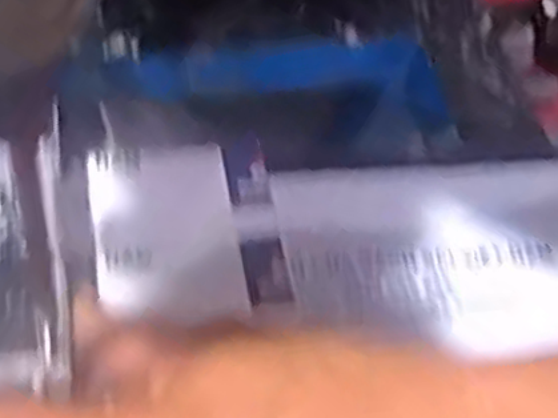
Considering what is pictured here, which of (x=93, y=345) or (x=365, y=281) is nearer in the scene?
(x=93, y=345)

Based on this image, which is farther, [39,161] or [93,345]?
[39,161]

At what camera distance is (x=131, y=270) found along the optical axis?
308 mm

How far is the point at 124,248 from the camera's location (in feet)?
1.02

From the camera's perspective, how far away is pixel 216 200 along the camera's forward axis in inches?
12.92

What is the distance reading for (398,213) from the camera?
1.132 feet

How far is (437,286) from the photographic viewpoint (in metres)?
0.33

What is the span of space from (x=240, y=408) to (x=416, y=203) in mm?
158

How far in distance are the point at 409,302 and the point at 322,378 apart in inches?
4.35

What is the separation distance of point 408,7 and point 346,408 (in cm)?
29.9

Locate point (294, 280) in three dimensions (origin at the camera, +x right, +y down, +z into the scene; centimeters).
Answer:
(0.5, 2.5, 31.9)

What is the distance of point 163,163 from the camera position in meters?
0.33

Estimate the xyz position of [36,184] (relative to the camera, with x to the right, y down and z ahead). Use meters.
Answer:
(-0.090, -0.009, 0.312)

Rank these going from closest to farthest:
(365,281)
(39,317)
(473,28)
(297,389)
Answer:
1. (297,389)
2. (39,317)
3. (365,281)
4. (473,28)

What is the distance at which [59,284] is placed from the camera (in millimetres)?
300

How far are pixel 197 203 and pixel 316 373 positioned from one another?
11.9 centimetres

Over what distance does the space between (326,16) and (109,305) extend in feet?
0.73

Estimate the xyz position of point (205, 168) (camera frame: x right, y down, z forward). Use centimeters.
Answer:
(-2.8, -1.6, 33.3)

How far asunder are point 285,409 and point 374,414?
0.02 metres

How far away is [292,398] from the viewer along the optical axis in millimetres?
217

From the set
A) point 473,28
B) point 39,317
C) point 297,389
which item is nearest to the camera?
point 297,389

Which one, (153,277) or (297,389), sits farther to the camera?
(153,277)

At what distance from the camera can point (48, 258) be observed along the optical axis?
30.4 centimetres
